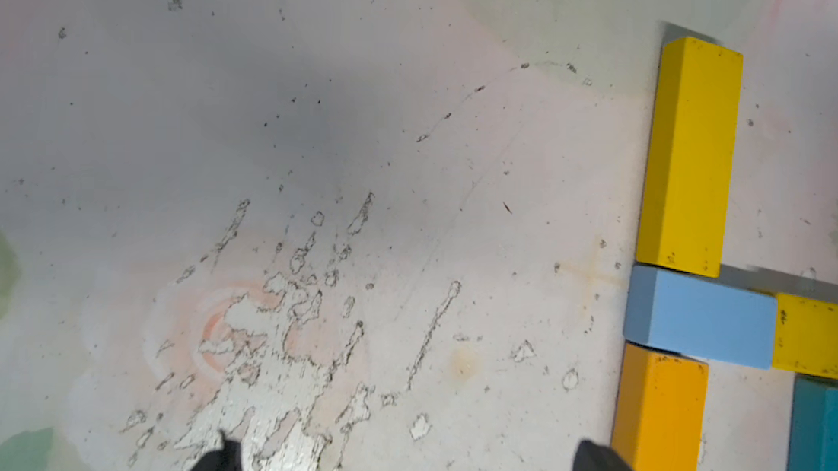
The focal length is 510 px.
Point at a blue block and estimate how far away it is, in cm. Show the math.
Pixel: (689, 316)
Edges: (627, 302), (774, 332)
Size in the image = √((774 − 627)² + (332 − 302)²) = 150 px
Physical size ≈ 6.2 cm
Depth = focal length × physical size / size in the image = 510 × 6.2 / 150 = 21.1 cm
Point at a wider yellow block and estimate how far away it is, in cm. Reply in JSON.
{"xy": [826, 338], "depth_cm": 21.8}
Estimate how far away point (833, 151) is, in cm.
24.4
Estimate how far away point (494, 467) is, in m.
0.19
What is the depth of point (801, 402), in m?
0.23
